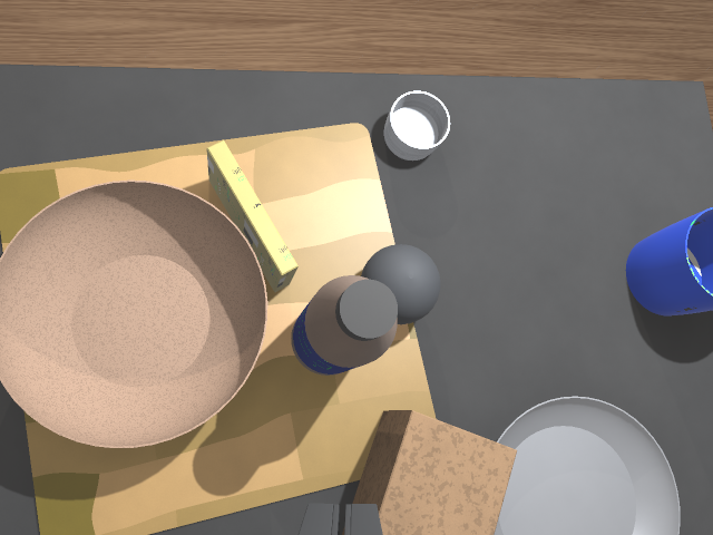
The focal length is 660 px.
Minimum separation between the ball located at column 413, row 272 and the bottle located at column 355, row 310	0.5 cm
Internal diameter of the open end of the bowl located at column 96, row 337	15.9 cm
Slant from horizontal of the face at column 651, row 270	88 degrees
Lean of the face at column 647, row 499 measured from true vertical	53 degrees
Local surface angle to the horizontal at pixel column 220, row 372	45 degrees
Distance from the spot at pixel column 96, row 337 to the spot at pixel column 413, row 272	21.3 cm
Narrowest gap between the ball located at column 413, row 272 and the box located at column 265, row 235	4.7 cm
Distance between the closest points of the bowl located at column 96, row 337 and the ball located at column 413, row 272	6.9 cm
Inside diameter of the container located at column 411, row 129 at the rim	4.3 cm
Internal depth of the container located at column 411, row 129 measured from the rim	2.1 cm
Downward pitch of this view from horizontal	74 degrees
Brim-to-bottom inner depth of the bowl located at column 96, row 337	5.0 cm
